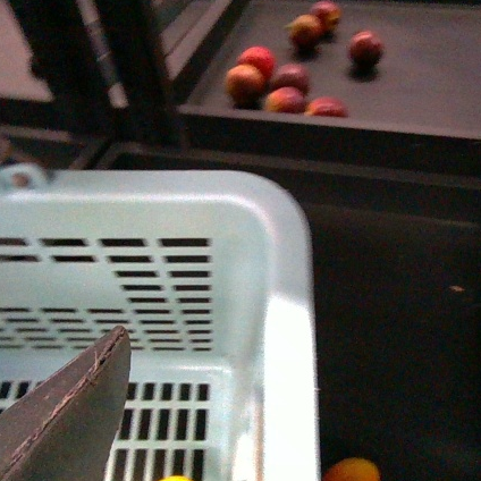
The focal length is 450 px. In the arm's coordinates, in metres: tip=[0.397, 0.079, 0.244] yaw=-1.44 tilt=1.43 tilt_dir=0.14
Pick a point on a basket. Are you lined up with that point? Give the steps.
Basket: pixel (289, 296)
Going straight down, the gripper lands at: (309, 478)
Gap right in the image ≈ -0.005 m
Gap up in the image ≈ 0.064 m
Image right, in the arm's axes = (cos(yaw), sin(yaw)) = (cos(-1.44), sin(-1.44)) = (0.130, -0.991)
Image up, in the arm's axes = (-sin(yaw), cos(yaw)) = (0.991, 0.130)
Move = gap right · image right + gap up · image up = -0.005 · (0.130, -0.991) + 0.064 · (0.991, 0.130) = (0.063, 0.013) m
Target = tip + move = (0.397, 0.079) + (0.063, 0.013) = (0.460, 0.092) m
Length of the move = √(0.063² + 0.013²) = 0.064 m
Lined up (within 0.02 m)? 0.064 ≥ 0.02, so no
